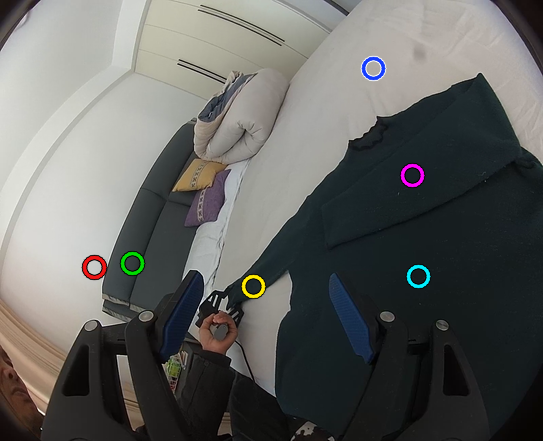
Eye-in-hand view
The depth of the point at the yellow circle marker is 75.9 centimetres.
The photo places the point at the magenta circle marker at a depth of 33.5 centimetres.
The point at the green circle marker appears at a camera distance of 191.0 centimetres.
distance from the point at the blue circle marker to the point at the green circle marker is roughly 254.0 centimetres
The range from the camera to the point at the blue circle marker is 57.0 centimetres.
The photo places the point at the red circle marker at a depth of 186.5 centimetres.
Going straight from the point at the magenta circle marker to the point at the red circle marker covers 294.3 centimetres.
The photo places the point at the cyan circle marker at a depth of 26.0 centimetres.
